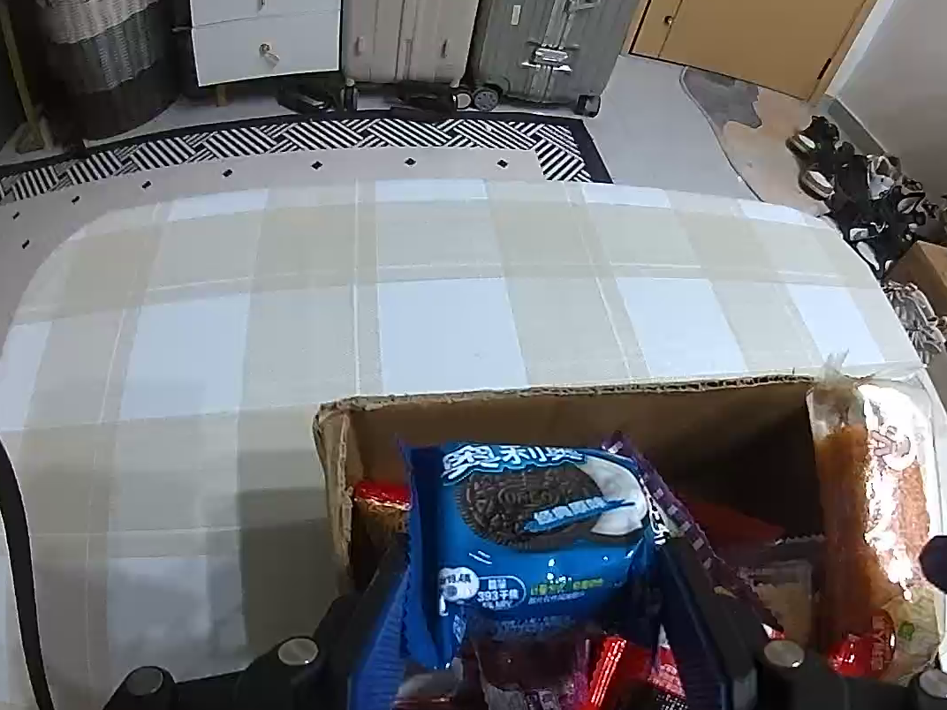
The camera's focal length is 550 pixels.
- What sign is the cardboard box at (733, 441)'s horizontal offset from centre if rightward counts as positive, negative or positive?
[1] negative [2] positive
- 2
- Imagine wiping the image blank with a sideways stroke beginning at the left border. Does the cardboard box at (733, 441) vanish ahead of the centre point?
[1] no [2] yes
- 1
